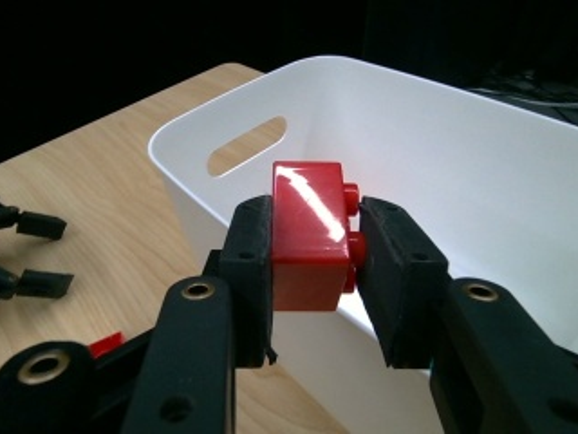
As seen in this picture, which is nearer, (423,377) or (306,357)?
(423,377)

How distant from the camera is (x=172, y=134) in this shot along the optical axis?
0.26 meters

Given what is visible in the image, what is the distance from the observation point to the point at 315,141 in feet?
1.18

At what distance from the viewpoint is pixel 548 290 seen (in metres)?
0.28

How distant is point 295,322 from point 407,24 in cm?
140.2

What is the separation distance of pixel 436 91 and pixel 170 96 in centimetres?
45.9

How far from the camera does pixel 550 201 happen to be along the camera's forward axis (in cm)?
24.8

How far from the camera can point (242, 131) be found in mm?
304

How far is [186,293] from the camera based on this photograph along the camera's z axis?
0.232ft

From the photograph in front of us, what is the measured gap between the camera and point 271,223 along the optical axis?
96mm

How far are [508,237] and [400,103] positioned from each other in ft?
0.41

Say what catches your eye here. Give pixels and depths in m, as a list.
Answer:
- red brick (309, 232): 0.099 m
- white bin (479, 143): 0.266 m

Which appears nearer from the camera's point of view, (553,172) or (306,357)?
(306,357)

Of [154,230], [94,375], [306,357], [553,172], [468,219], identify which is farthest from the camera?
[154,230]

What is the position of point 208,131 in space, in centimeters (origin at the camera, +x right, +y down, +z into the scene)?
(-5.8, -6.2, 28.2)

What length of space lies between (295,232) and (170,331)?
0.148 ft

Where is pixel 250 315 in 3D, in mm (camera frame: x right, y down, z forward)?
(-8, 20, 78)

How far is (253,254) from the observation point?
78mm
